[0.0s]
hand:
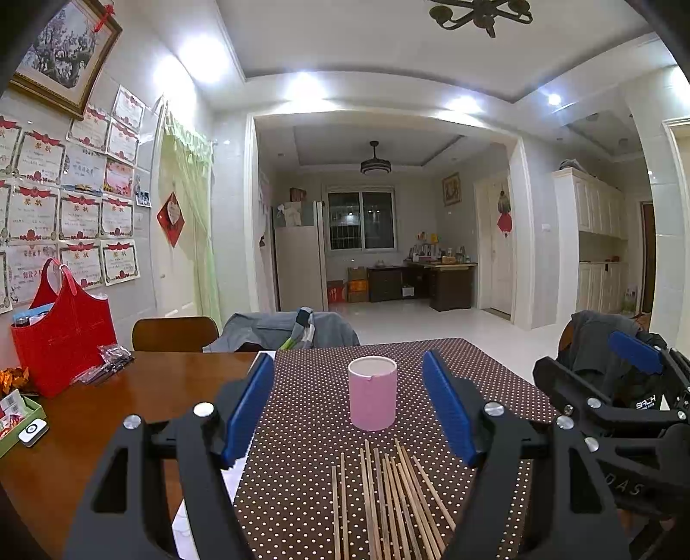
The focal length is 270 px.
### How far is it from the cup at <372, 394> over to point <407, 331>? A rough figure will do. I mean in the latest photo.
2.7 metres

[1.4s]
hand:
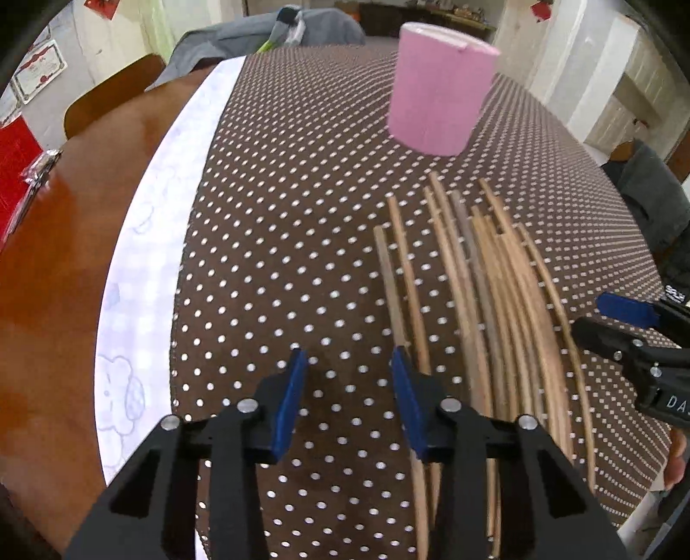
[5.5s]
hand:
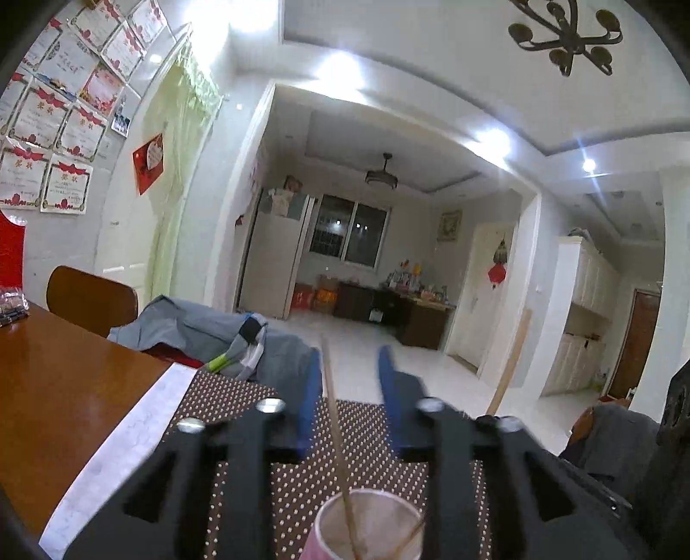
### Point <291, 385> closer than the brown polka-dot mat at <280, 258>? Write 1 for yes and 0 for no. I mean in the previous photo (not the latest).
1

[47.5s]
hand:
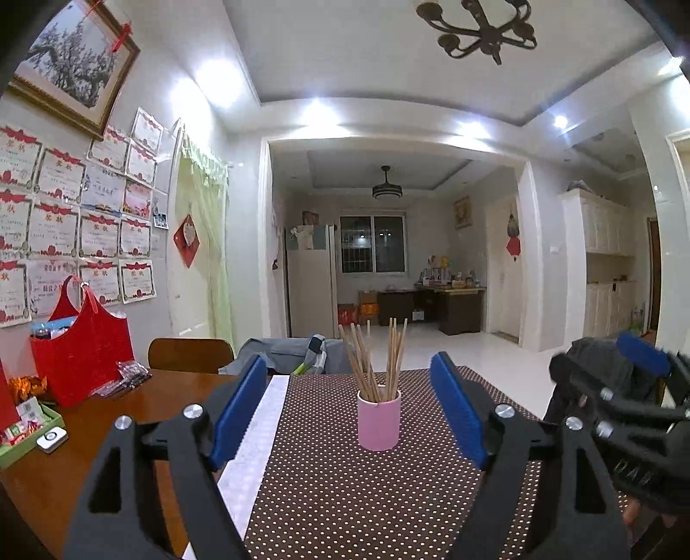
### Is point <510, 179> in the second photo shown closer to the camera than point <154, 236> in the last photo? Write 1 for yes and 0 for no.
1

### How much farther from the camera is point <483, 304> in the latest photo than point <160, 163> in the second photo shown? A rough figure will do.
3.5 metres

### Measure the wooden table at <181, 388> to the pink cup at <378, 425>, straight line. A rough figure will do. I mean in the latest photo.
0.6 metres

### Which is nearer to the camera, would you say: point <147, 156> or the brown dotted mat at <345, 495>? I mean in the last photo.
The brown dotted mat at <345, 495>

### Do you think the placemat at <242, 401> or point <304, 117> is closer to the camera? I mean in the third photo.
The placemat at <242, 401>

